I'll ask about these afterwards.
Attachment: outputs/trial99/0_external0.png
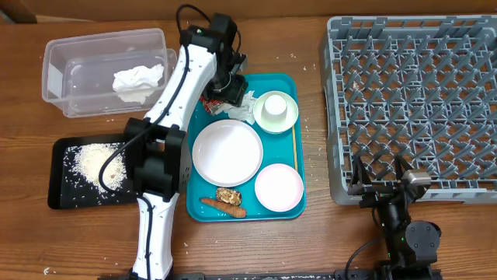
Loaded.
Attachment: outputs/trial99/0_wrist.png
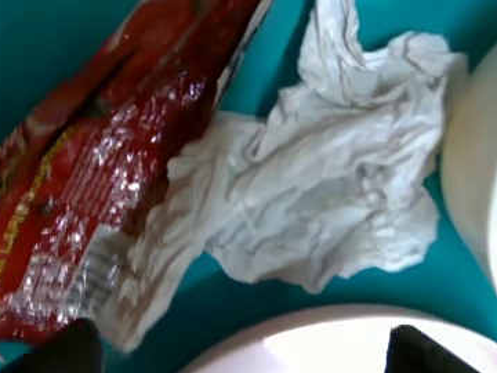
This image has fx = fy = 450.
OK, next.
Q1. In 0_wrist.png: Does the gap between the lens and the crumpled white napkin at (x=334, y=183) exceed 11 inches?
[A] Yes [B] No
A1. B

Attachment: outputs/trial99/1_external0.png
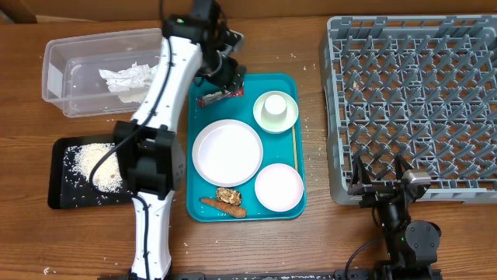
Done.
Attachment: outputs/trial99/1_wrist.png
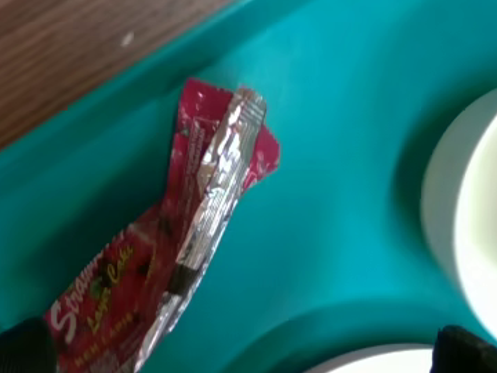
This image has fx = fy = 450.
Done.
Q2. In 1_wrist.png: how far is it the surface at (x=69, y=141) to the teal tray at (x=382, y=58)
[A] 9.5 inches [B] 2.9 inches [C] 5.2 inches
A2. C

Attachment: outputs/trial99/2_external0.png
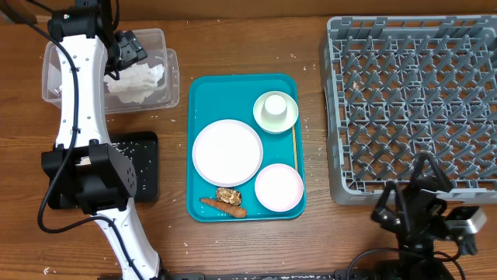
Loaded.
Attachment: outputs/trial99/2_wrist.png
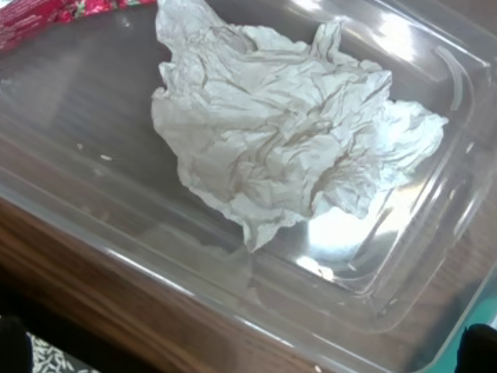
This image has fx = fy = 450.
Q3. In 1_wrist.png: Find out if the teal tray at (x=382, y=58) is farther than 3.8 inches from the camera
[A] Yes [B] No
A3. A

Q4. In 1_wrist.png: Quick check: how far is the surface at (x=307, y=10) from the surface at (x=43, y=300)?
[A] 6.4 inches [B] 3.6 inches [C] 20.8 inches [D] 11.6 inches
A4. A

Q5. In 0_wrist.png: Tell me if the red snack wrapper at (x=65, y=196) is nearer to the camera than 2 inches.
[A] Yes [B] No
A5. B

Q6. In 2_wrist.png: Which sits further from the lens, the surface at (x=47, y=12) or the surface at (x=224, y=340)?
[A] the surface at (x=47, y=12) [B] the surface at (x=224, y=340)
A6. B

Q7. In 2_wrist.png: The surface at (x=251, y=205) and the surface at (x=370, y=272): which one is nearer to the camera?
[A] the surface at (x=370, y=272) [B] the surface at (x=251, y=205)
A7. B

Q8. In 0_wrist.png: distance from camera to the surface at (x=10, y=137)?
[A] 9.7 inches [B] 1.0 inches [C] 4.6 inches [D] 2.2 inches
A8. C

